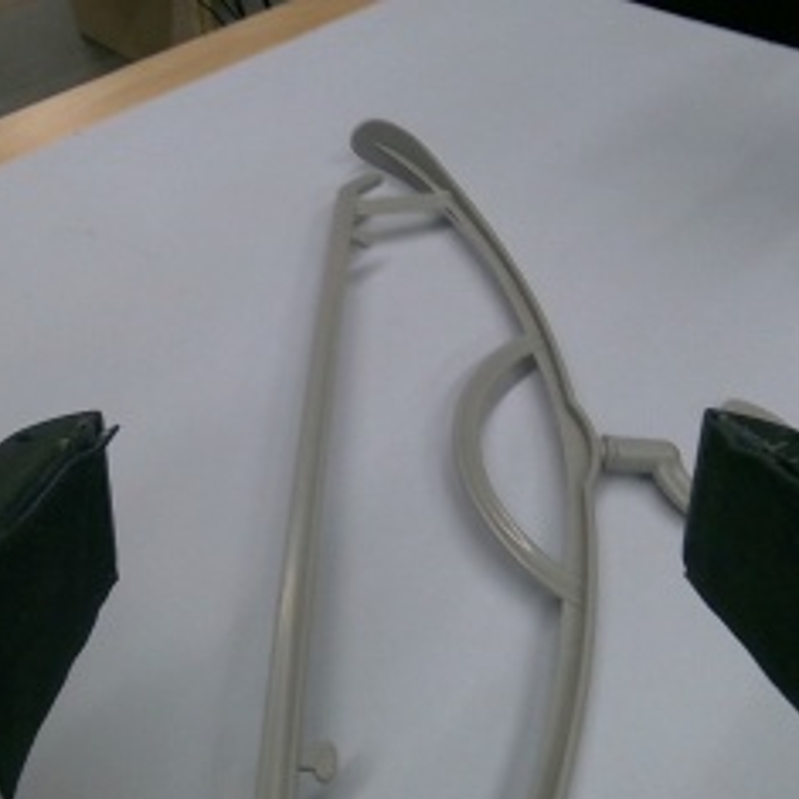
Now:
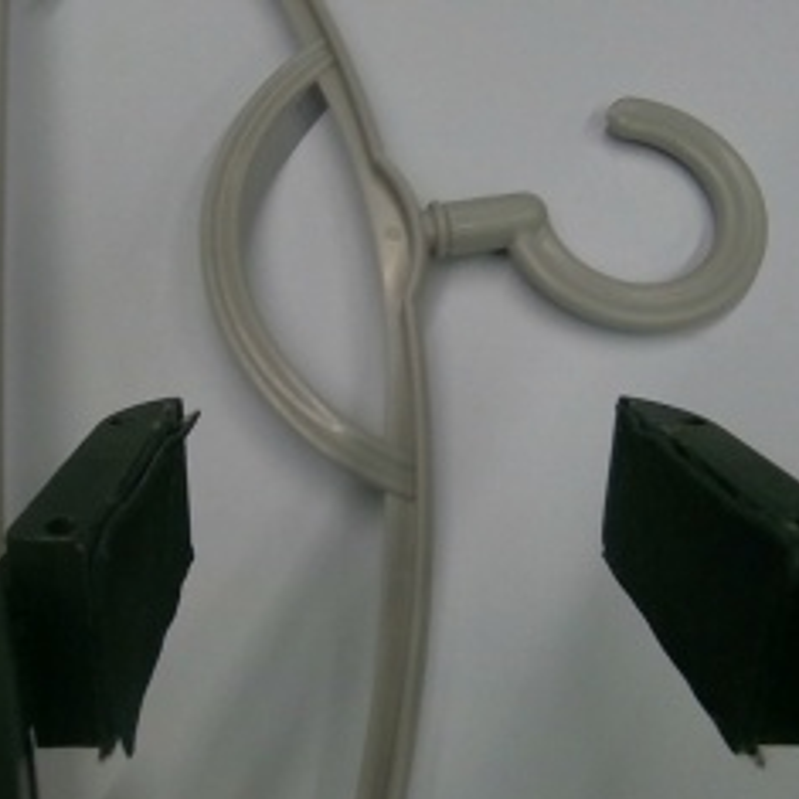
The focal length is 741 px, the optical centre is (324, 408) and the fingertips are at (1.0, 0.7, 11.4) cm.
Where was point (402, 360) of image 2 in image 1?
[579, 522]
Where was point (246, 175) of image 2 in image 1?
[484, 395]
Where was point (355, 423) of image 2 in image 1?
[543, 552]
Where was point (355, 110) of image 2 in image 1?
[557, 371]
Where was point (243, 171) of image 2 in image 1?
[481, 394]
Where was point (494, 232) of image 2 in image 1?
[644, 460]
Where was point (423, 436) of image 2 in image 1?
[591, 570]
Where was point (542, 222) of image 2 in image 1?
[676, 460]
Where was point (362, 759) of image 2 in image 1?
[533, 780]
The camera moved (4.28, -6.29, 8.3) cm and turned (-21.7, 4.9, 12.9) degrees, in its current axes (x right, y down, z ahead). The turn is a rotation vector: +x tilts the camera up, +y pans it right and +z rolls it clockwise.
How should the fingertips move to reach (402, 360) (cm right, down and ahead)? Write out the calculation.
Same point in image 1: (579, 522)
Lens distortion: small
Corrected for the turn = (579, 522) rotated by (21.7, -4.9, -12.9) degrees = (503, 187)
Shift in y = 187 - 360 = -173 px
Pixels from centre = 187 - 408 = -221 px
Depth = (focal length * move down - pixels from centre * move ahead) / shift = (741 * (-6.29) - (-221) * 8.3) / (-173) = (-4660.89 - (-1834.3)) / (-173) = -2826.59 / (-173) = 16.3 cm
Right of the camera = (x - centre x) * depth / focal length = (402 - 324) * 16.3 / 741 = 1.7 cm
Down from the camera = (y - centre y) * depth / focal length = (360 - 408) * 16.3 / 741 = -1.1 cm
From the fingertips = (right, down, depth) - fingertips = (1.7, -1.1, 16.3) - (1.0, 0.7, 11.4) = (0.7, -1.8, 4.9) cm
Would closing now pinch that exact spot? no
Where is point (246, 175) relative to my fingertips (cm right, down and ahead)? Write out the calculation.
Same point in image 1: (484, 395)
Lens distortion: small
Corrected for the turn = (484, 395) rotated by (21.7, -4.9, -12.9) degrees = (389, 70)
Shift in x = 389 - 246 = 143 px
Pixels from centre = 389 - 324 = 65 px
Depth = (focal length * move right - pixels from centre * move ahead) / shift = (741 * 4.28 - 65 * 8.3) / 143 = (3171.48 - 539.5) / 143 = 2631.98 / 143 = 18.4 cm
Right of the camera = (x - centre x) * depth / focal length = (246 - 324) * 18.4 / 741 = -1.9 cm
Down from the camera = (y - centre y) * depth / focal length = (175 - 408) * 18.4 / 741 = -5.8 cm
From the fingertips = (right, down, depth) - fingertips = (-1.9, -5.8, 18.4) - (1.0, 0.7, 11.4) = (-2.9, -6.5, 7.0) cm
Would closing now pinch that exact spot? no
